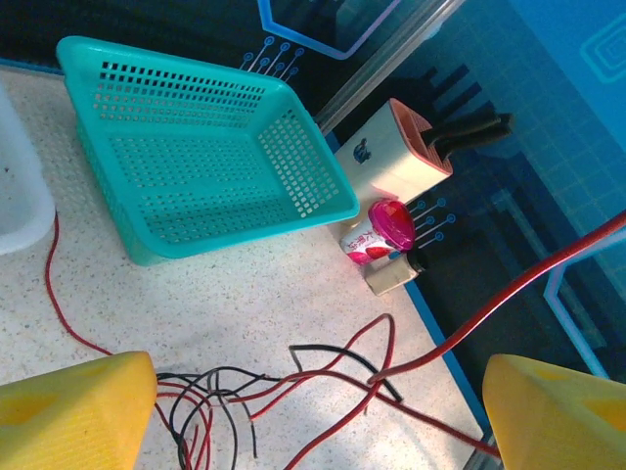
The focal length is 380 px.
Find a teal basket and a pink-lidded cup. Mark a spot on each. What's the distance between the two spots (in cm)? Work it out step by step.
Teal basket: at (209, 157), depth ~ 57.4 cm
Pink-lidded cup: at (387, 229), depth ~ 60.9 cm
Difference across the image ~ 29.6 cm
Depth difference = 60.9 - 57.4 = 3.5 cm
Total distance = sqrt(difference across the image**2 + depth difference**2) = sqrt(29.6**2 + 3.5**2) = 29.8 cm
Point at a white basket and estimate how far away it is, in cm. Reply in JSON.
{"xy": [26, 205], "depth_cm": 28.3}
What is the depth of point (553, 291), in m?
0.640
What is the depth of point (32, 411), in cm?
7.1
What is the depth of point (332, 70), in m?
0.763
